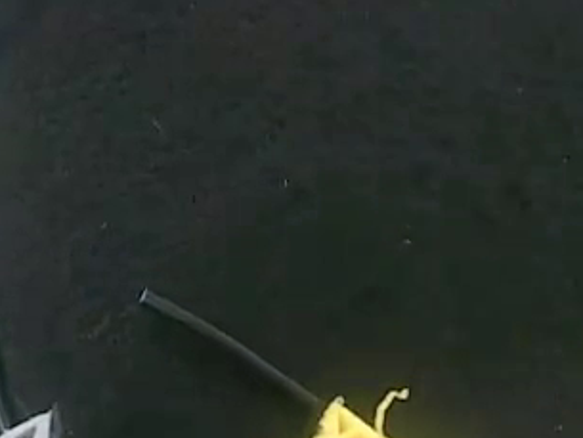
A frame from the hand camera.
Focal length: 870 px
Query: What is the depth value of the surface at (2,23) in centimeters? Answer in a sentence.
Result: In this image, the depth of the surface at (2,23) is roughly 20.8 cm.
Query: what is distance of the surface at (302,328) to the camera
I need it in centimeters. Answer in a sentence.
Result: Measured from the camera, the surface at (302,328) is 19.7 cm away.
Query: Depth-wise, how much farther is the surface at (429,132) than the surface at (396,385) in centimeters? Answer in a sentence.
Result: Subtracting the depth of the surface at (396,385) from that of the surface at (429,132) gives 4.1 cm.
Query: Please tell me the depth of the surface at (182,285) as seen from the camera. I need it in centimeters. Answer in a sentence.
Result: From the viewpoint of this photo, the surface at (182,285) is 19.1 cm away.
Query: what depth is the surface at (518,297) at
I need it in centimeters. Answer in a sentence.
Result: Seen from the camera, the surface at (518,297) lies at a depth of 22.4 cm.
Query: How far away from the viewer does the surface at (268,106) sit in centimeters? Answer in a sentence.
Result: The z-distance from the camera to the surface at (268,106) is 22.5 cm.
